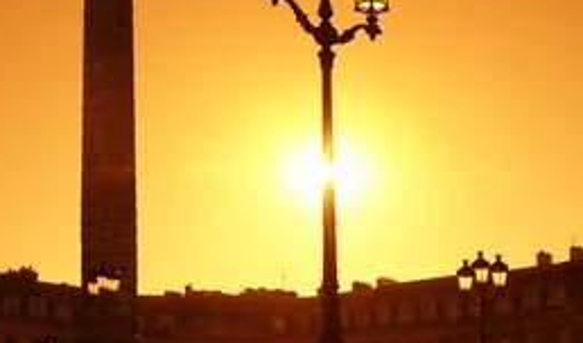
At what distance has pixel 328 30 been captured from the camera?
2176 cm

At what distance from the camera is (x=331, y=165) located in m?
21.6

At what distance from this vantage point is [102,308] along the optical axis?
77.5 metres

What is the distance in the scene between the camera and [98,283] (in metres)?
64.1

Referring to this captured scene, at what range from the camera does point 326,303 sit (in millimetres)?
21124
